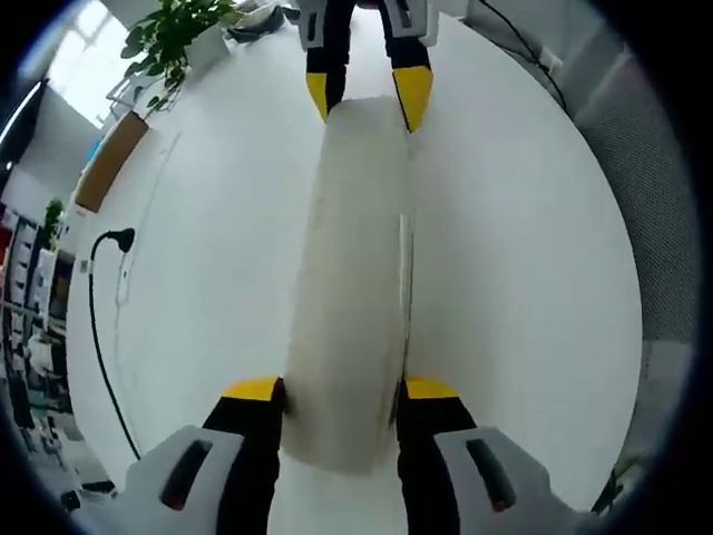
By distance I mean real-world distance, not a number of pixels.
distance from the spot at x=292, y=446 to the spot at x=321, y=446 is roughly 1.6 centimeters
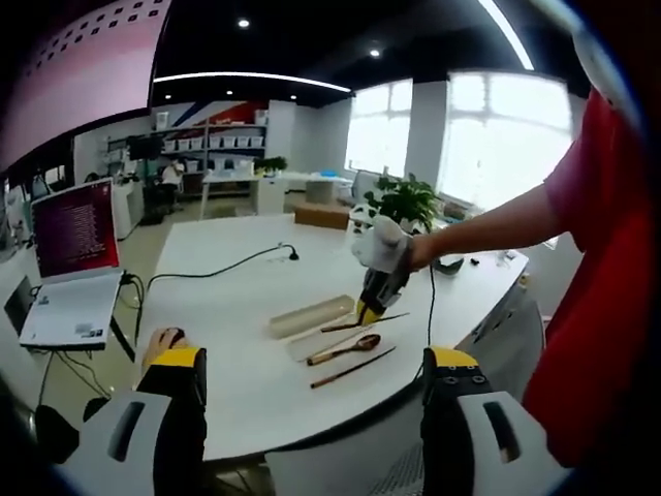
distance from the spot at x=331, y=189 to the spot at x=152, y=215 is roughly 344.2 centimeters
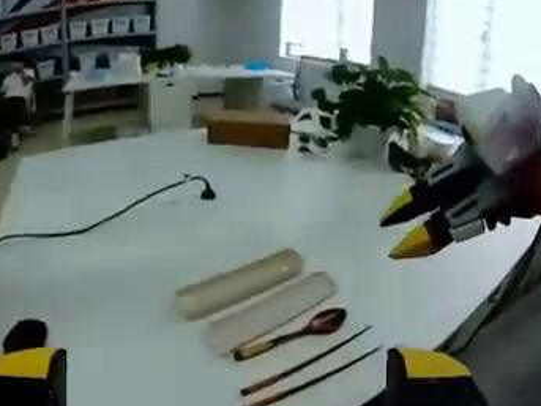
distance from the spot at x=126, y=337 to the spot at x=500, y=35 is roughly 292.7 centimeters
